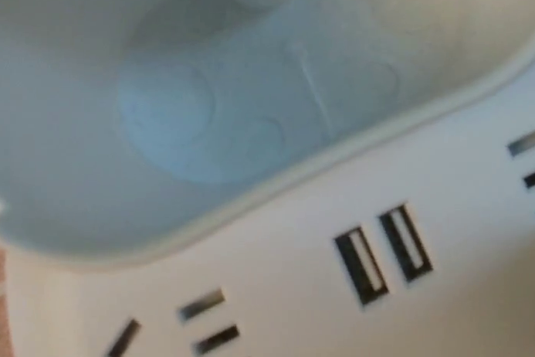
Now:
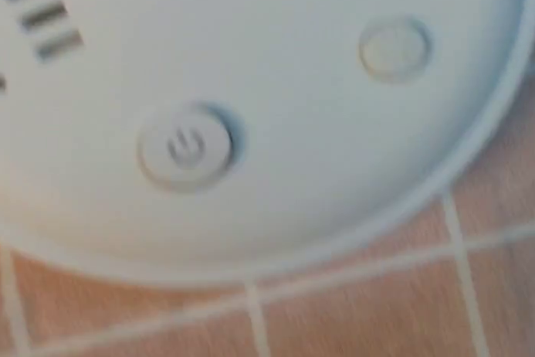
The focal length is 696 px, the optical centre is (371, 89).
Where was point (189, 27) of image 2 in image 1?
[364, 342]
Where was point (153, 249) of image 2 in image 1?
out of view
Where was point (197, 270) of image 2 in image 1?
out of view
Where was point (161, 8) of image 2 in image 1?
[335, 323]
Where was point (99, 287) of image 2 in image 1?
out of view
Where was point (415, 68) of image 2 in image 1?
out of view
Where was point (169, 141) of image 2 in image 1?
out of view
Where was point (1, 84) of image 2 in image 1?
out of view
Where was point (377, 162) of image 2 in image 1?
out of view
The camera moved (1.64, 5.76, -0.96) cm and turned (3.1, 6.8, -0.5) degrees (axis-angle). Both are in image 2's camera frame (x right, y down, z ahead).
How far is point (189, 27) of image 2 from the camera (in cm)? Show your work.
Same point in image 1: (364, 342)
Lens distortion: small
With the camera's turn undone = (364, 342) rotated by (-3.1, -6.8, 0.5) degrees = (277, 388)
Parallax in y = 388 - 27 = 361 px
Pixels from centre = 388 - 89 = 299 px
Depth = (focal length × move down - pixels from centre × move ahead) / parallax = (696 × 5.76 - 299 × (-0.96)) / 361 = (4008.96 - (-287.04)) / 361 = 4296 / 361 = 11.9 cm
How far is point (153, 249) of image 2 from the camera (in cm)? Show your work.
Same point in image 1: out of view, so can't triangulate
Estimated depth ≈ 11.7 cm
